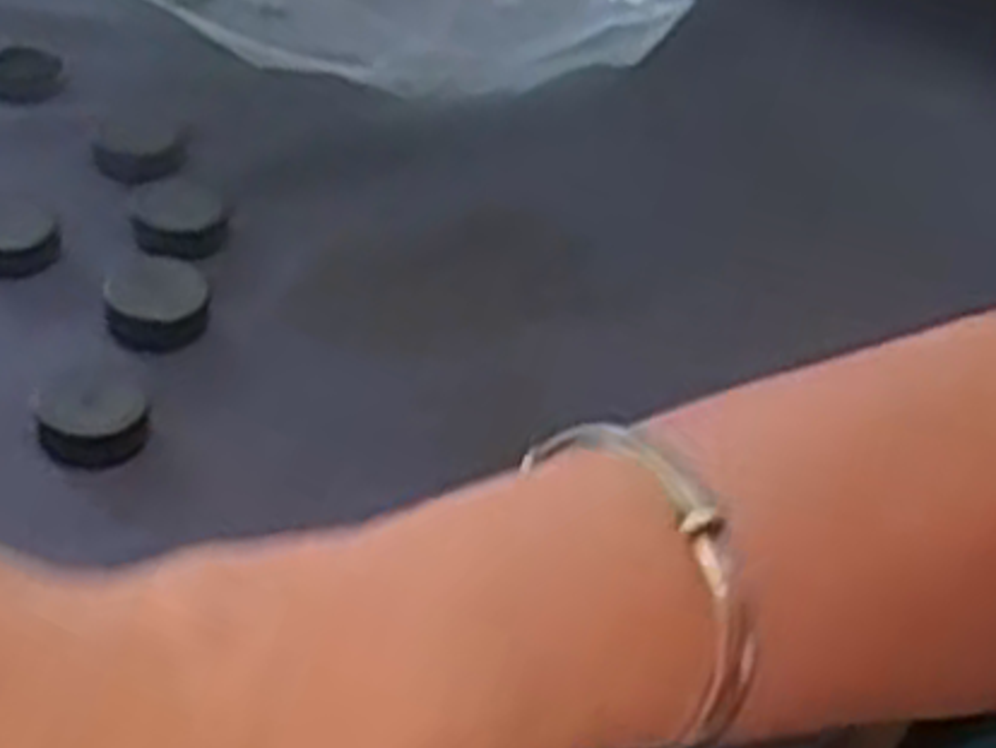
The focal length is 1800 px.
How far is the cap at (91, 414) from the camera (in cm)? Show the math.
Edge pixels: (32, 418), (151, 418)
Real span ≈ 3.5 cm
Span in pixels = 151 - 32 = 119 px
Distance = focal length × real span / span in pixels = 1800 × 3.5 / 119 = 52.9 cm
